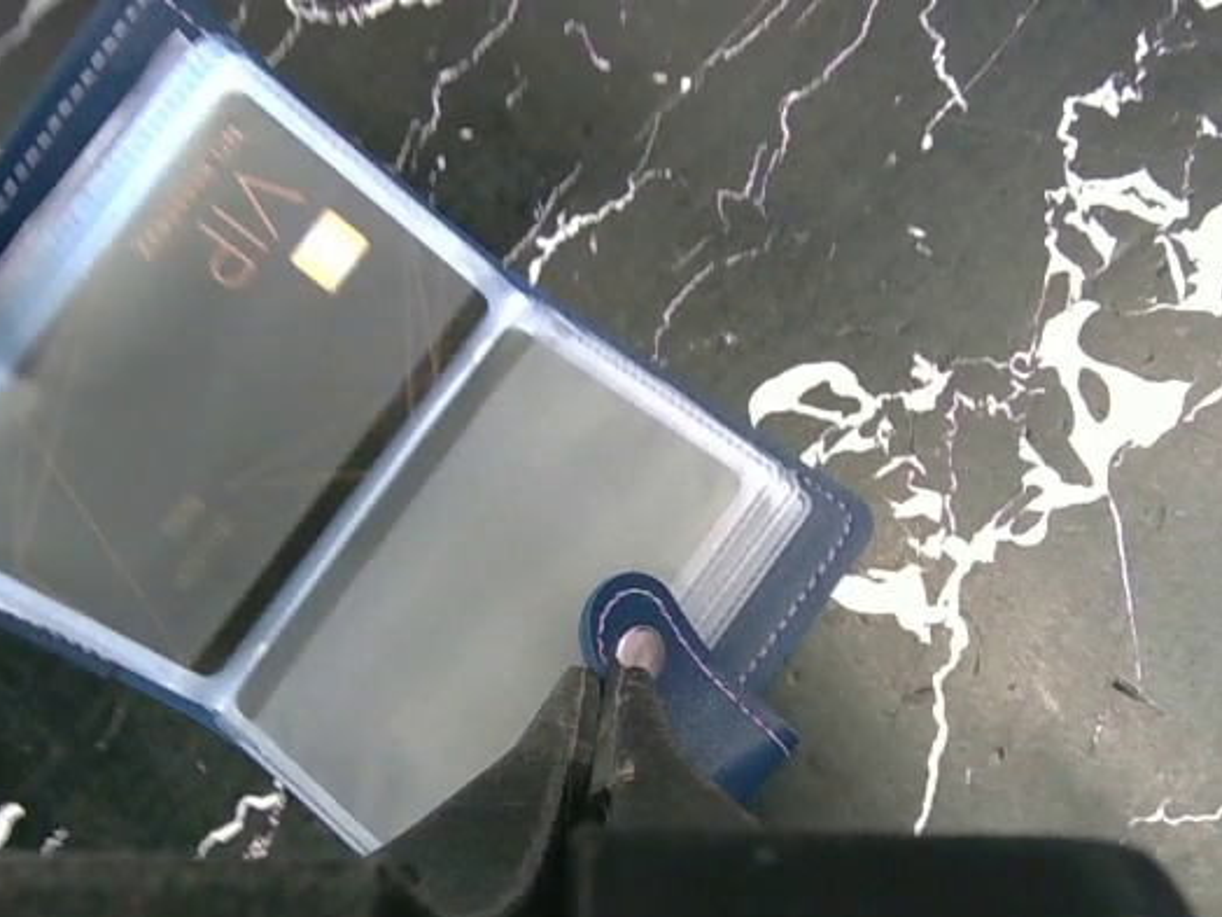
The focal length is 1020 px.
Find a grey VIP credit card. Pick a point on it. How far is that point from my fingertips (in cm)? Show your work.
Where the fingertips would meet: at (601, 690), depth ≈ 14.9 cm
Grey VIP credit card: at (204, 407), depth ≈ 16.7 cm
Ahead = object depth - fingertip depth = 16.7 - 14.9 = 1.8 cm
Right of the fingertips ≈ -6.7 cm
Down from the fingertips ≈ -4.5 cm
Total distance = sqrt(ahead^2 + right^2 + down^2) = sqrt(1.8^2 + (-6.7)^2 + (-4.5)^2) = 8.3 cm
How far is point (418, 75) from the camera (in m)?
0.206
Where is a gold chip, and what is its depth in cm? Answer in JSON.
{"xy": [334, 246], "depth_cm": 17.0}
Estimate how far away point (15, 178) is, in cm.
14.6
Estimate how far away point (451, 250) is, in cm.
18.0
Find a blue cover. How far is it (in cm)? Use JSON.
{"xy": [840, 519], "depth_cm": 17.7}
